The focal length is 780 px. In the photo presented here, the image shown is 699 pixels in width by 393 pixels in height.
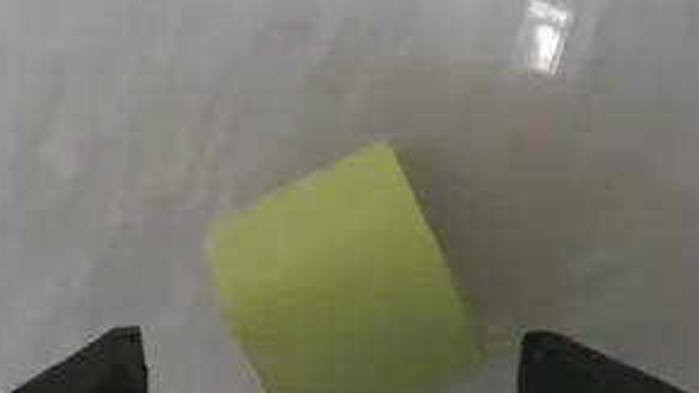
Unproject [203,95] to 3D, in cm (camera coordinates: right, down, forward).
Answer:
(-2.4, -1.7, 12.8)

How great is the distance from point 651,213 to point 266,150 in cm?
6.2

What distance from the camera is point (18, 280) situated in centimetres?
13.0

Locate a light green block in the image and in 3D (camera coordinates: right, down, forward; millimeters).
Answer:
(345, 288), at (-1, 13, 112)

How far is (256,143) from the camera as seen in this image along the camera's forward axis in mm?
129

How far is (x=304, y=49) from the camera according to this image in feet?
0.420

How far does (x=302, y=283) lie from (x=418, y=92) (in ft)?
0.122

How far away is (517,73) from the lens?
0.128 m

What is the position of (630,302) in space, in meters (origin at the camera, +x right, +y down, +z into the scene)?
(0.044, 0.017, 0.129)

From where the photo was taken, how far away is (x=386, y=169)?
0.377 feet

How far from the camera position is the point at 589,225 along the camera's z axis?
0.422 ft

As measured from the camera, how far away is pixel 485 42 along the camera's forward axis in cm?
12.8

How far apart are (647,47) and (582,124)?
15mm

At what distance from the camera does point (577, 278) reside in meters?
0.129

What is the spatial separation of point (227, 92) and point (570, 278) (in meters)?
0.063
